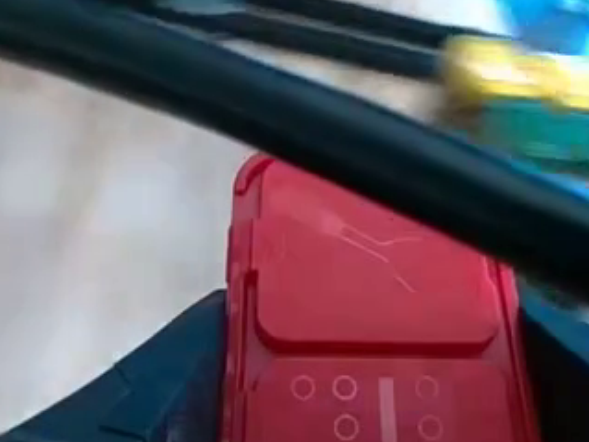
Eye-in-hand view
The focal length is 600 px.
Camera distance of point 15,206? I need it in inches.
Roughly 14.6 inches.
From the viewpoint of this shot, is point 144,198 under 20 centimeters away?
Nope.
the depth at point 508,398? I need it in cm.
Approximately 8.4 centimeters.
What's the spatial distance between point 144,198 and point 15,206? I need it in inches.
Around 3.1 inches, point to point.
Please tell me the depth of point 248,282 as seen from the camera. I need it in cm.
I'd say 9.3 centimeters.
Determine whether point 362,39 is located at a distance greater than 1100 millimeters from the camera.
Nope.
